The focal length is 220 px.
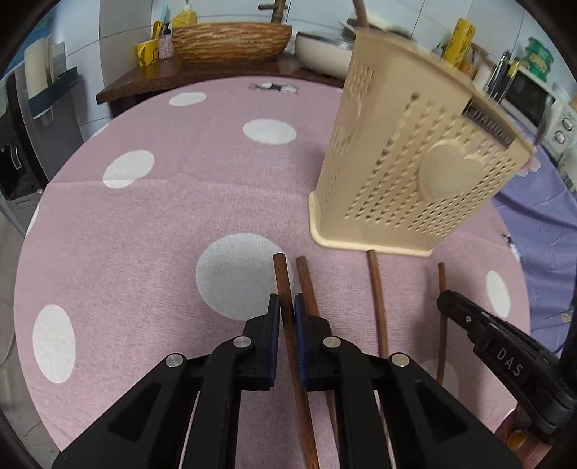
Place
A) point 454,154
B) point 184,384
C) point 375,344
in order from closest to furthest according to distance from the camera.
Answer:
1. point 184,384
2. point 454,154
3. point 375,344

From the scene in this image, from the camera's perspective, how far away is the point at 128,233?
0.506 feet

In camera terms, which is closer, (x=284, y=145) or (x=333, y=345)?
(x=333, y=345)

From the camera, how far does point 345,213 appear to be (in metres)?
0.148

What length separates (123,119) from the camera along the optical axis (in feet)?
0.826

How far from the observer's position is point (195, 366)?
6.7 cm

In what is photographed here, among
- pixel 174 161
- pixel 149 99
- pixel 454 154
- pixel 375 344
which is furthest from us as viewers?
pixel 149 99

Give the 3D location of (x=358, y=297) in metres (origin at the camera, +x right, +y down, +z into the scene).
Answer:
(0.054, 0.042, 0.160)

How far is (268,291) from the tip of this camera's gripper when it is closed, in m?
0.025

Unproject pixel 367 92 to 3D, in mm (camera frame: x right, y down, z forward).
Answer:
(38, -72, 83)

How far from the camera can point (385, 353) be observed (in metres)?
0.137

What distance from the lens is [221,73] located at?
16.44 inches

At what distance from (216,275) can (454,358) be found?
8.69 inches

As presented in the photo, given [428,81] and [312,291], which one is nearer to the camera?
[428,81]

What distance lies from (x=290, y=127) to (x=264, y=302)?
0.241m

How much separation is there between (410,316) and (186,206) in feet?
0.701

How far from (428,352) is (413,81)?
18.9cm

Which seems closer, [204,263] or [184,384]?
[184,384]

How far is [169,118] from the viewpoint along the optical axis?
25.9 cm

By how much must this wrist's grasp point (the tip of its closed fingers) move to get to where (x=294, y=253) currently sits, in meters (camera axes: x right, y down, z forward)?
(0.005, -0.027, 0.042)

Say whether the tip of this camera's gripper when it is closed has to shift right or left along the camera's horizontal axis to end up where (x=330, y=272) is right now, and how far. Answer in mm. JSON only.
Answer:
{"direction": "right", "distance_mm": 33}

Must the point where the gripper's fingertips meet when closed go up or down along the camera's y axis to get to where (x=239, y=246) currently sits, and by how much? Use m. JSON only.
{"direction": "up", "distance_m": 0.032}

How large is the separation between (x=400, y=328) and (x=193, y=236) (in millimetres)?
180

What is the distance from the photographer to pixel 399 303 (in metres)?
0.163

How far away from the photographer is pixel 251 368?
68 millimetres

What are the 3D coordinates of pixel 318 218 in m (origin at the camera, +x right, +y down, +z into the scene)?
(0.025, -0.020, 0.177)

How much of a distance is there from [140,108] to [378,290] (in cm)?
44.9
